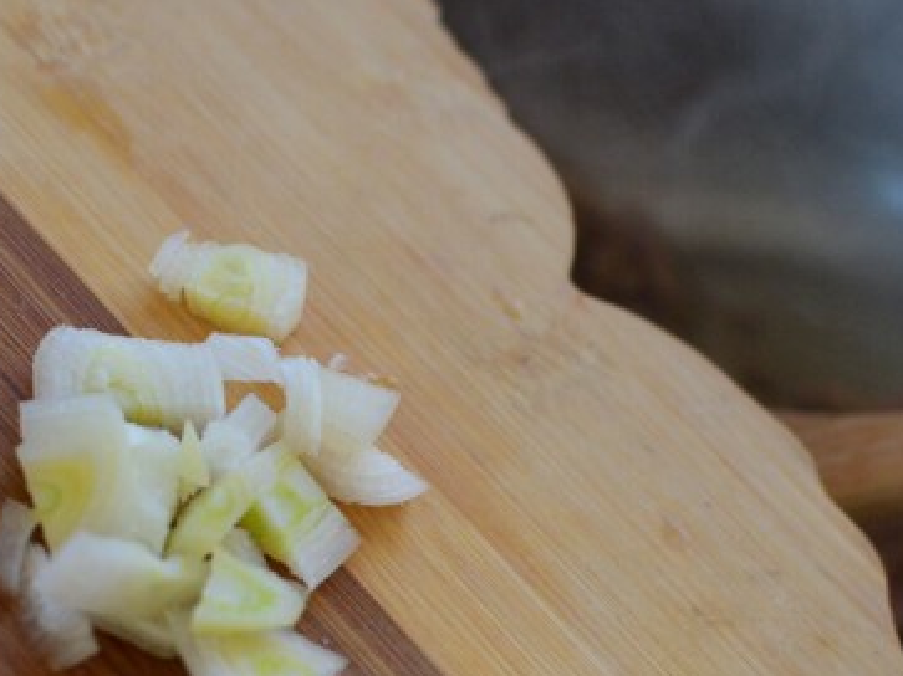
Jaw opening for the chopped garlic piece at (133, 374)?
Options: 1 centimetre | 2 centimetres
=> 1 centimetre
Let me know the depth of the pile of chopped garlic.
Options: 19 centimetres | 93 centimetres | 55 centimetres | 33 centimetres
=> 33 centimetres
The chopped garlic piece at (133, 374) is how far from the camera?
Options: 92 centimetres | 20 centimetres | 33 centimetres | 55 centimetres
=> 33 centimetres
